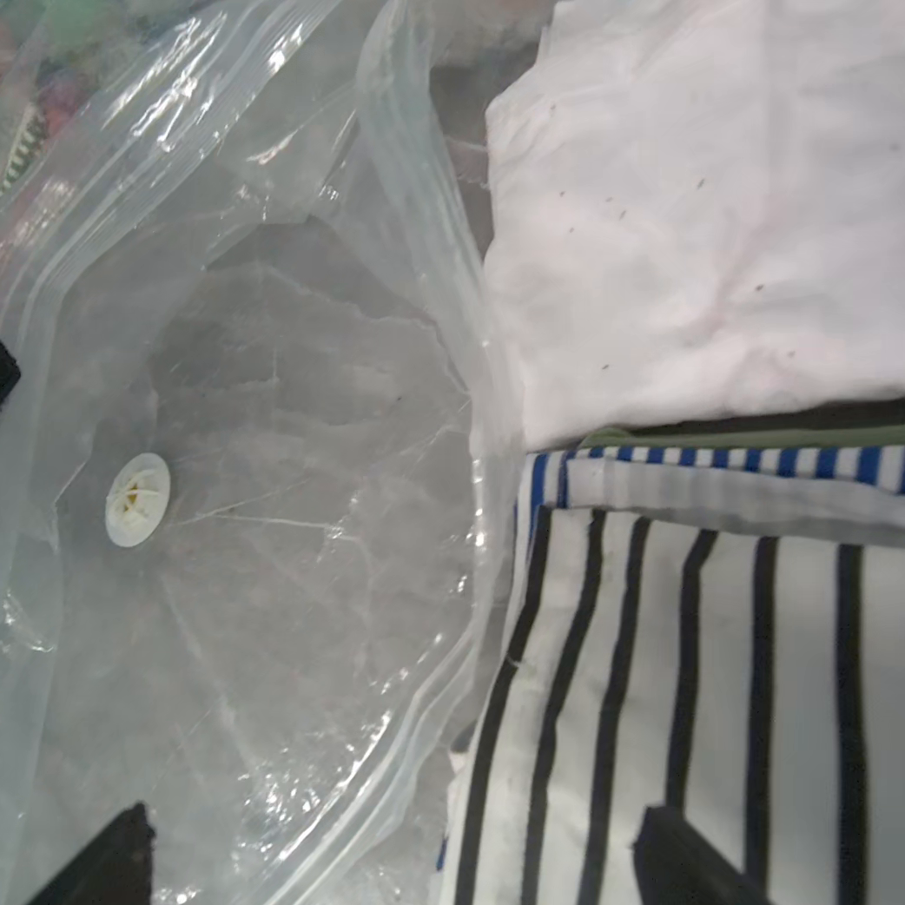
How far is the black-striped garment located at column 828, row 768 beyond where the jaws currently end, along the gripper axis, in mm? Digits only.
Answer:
35
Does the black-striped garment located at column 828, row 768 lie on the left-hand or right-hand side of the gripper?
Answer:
right
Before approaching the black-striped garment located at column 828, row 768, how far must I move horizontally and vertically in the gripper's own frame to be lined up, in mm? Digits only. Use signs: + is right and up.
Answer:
(106, -23)
